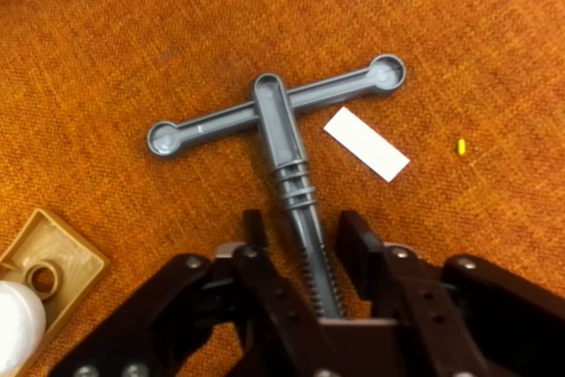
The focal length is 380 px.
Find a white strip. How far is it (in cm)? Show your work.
Position in the image: (353, 134)
Opposite edges: (333, 117), (399, 171)
Size in pixels = √((399 − 333)² + (171 − 117)²) = 85 px
Real size ≈ 3.6 cm
Distance from the camera = focal length × real size / size in pixels = 380 × 3.6 / 85 = 16.1 cm
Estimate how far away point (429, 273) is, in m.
0.12
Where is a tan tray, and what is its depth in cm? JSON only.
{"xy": [48, 246], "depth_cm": 17.1}
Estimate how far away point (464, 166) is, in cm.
16.1
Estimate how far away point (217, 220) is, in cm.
16.7
